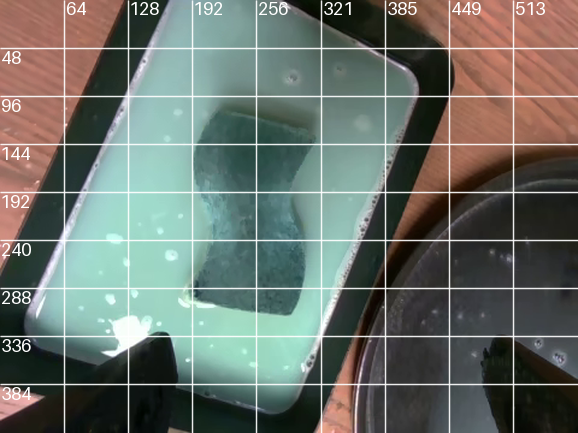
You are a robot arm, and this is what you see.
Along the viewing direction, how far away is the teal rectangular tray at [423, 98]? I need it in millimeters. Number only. 265
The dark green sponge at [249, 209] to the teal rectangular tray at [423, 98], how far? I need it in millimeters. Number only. 144
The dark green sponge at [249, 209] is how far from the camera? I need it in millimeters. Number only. 232
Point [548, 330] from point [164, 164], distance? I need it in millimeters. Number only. 316
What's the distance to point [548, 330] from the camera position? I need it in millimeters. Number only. 296
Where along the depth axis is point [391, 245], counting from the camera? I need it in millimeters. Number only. 277
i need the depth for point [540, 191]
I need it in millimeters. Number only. 286
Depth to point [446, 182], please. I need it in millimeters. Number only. 281
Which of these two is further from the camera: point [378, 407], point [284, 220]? point [378, 407]
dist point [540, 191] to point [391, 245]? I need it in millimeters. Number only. 129
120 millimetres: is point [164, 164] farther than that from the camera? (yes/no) Yes.
